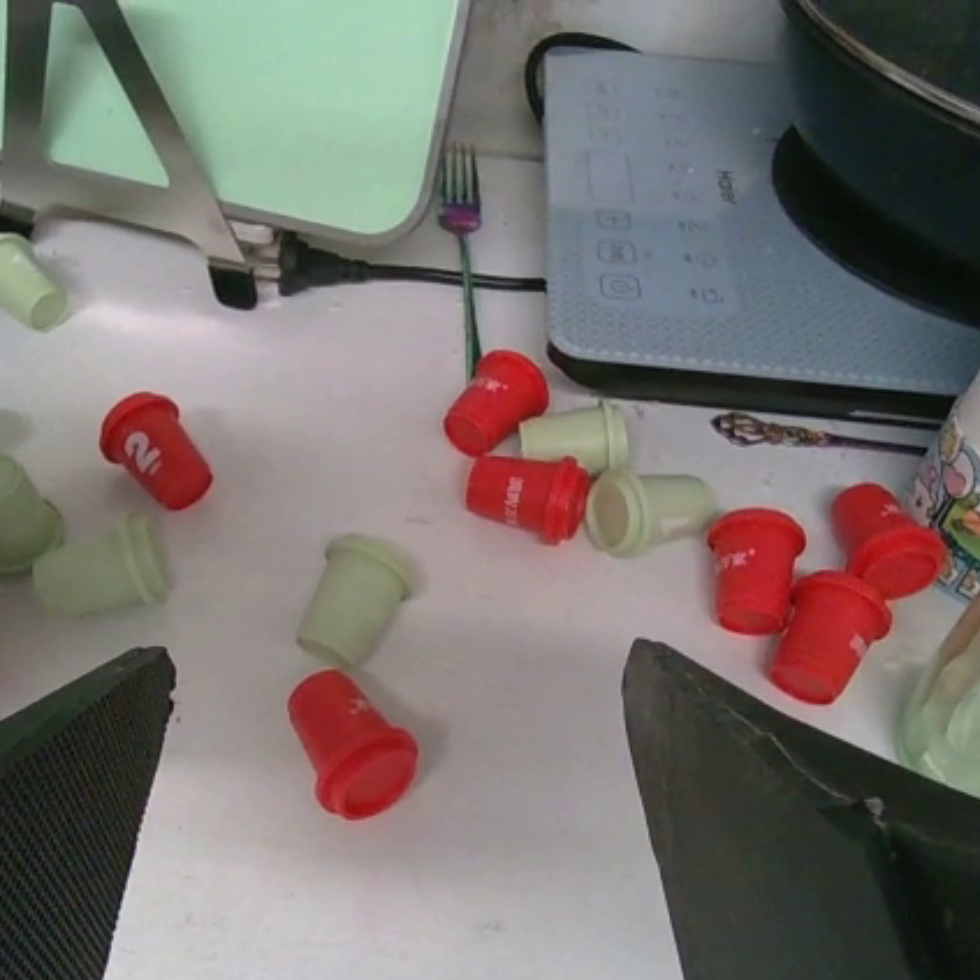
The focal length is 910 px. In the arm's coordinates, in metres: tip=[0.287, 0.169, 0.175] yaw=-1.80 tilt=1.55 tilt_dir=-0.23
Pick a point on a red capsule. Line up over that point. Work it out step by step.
Red capsule: at (350, 742)
Where the gripper would land: (380, 958)
Gap right in the picture: about -0.009 m
Gap up in the picture: about 0.056 m
Picture right, in the arm's axes = (cos(yaw), sin(yaw)) = (cos(-1.80), sin(-1.80)) = (-0.227, -0.974)
Picture up, in the arm's axes = (-sin(yaw), cos(yaw)) = (0.974, -0.227)
Move = gap right * picture right + gap up * picture up = -0.009 * (-0.227, -0.974) + 0.056 * (0.974, -0.227) = (0.057, -0.004) m
Target = tip + move = (0.287, 0.169) + (0.057, -0.004) = (0.344, 0.165) m
Length of the move = sqrt(0.057^2 + (-0.004)^2) = 0.057 m
Lined up to begin with (within 0.02 m)? 0.057 >= 0.02, so no
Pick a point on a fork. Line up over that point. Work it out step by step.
Fork: at (462, 232)
Where the gripper would land: (380, 958)
Gap right in the picture: about 0.041 m
Gap up in the picture: about 0.374 m
Picture right, in the arm's axes = (cos(yaw), sin(yaw)) = (cos(-1.80), sin(-1.80)) = (-0.227, -0.974)
Picture up, in the arm's axes = (-sin(yaw), cos(yaw)) = (0.974, -0.227)
Move = gap right * picture right + gap up * picture up = 0.041 * (-0.227, -0.974) + 0.374 * (0.974, -0.227) = (0.355, -0.125) m
Target = tip + move = (0.287, 0.169) + (0.355, -0.125) = (0.642, 0.044) m
Length of the move = sqrt(0.355^2 + (-0.125)^2) = 0.376 m
Lined up to begin with (within 0.02 m)? 0.376 >= 0.02, so no
